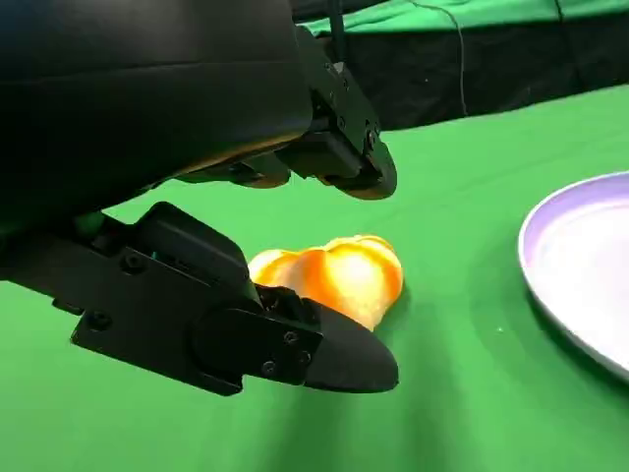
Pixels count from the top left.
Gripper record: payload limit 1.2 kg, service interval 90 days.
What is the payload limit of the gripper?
The gripper's payload limit is 1.2 kg.
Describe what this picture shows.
A black robotic gripper reaches over a green surface with a rounded orange and cream object behind its lower jaw and part of a pale round dish at the right.
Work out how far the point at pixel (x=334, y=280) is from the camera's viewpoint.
approx. 21.1 cm
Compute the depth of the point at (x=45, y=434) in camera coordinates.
approx. 22.5 cm
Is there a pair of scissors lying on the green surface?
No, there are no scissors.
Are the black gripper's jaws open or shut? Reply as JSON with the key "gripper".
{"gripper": "open"}
